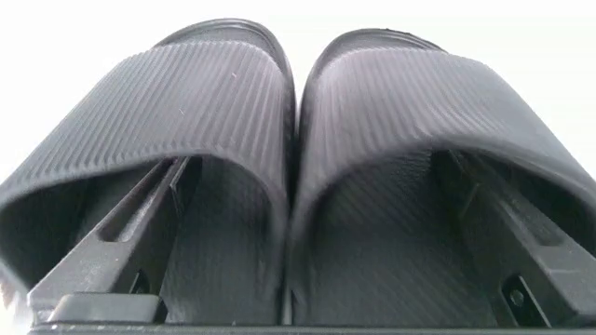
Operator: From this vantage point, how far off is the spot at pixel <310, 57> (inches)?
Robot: 6.8in
